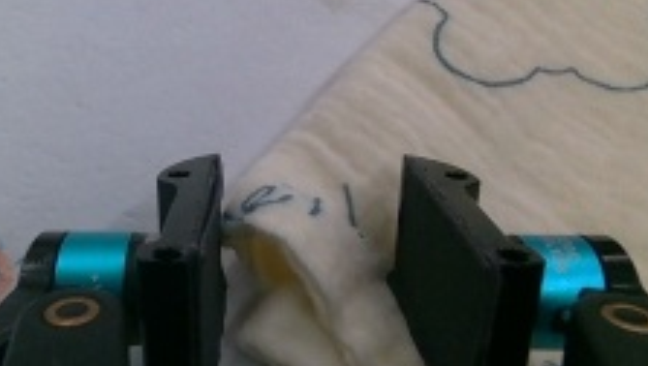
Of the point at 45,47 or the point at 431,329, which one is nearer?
the point at 431,329

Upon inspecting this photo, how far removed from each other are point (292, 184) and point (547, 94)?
0.070 m

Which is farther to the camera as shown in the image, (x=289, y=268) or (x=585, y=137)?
(x=585, y=137)

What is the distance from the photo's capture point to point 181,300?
0.223 ft

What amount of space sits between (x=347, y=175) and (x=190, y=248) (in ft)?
0.138

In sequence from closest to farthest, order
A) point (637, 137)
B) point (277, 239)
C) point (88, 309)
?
point (88, 309), point (277, 239), point (637, 137)

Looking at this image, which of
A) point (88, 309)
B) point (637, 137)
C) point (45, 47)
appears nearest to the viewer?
point (88, 309)

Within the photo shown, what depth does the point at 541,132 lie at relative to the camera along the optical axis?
134 millimetres

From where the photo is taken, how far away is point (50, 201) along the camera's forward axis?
10.7cm

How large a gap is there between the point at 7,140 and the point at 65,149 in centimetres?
1.1

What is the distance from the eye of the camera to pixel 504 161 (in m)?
0.125

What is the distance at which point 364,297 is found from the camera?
94 mm

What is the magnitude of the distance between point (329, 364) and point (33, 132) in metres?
0.069

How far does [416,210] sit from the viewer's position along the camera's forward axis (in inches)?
3.61

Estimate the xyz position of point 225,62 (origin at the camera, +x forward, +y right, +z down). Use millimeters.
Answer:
(130, -21, -25)

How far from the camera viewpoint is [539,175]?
0.126 metres

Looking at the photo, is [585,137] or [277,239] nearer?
[277,239]

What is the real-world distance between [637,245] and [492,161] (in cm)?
3.0

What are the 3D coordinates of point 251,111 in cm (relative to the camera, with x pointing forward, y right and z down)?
(12.6, -1.5, -1.4)

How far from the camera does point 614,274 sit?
0.082 m

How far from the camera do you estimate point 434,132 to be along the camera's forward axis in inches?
4.84

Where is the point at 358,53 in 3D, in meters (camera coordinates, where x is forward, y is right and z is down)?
(0.133, 0.007, -0.027)
